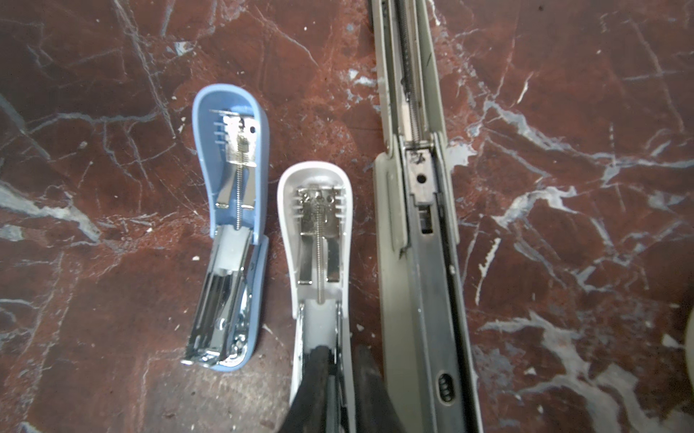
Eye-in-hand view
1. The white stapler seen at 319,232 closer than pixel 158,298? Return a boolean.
true
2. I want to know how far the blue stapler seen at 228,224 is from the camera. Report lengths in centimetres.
11.1 centimetres
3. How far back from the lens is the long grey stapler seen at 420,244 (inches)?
3.7 inches
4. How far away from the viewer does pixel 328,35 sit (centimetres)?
14.7 centimetres
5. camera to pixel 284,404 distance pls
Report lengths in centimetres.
11.0 centimetres
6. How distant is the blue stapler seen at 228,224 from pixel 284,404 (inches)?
3.1 inches
